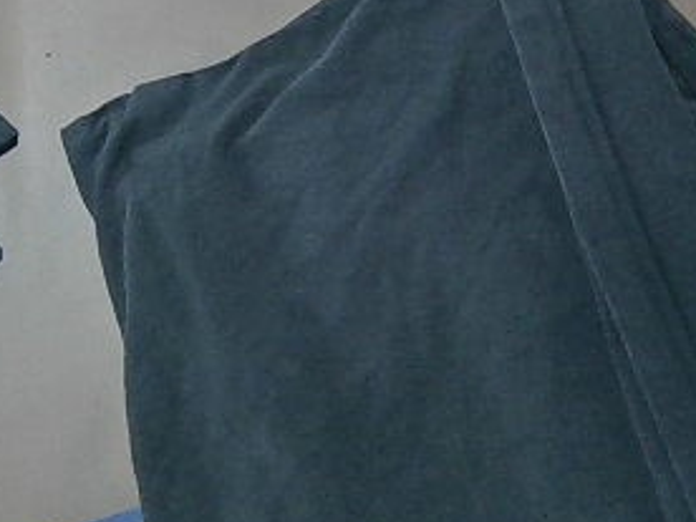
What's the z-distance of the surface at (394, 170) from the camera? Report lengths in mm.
487 millimetres
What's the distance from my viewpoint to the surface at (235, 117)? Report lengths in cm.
54.8 centimetres
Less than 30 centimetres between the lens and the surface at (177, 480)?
no
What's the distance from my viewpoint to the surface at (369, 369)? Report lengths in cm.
48.6 centimetres
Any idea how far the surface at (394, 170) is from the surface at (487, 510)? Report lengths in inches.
5.6 inches
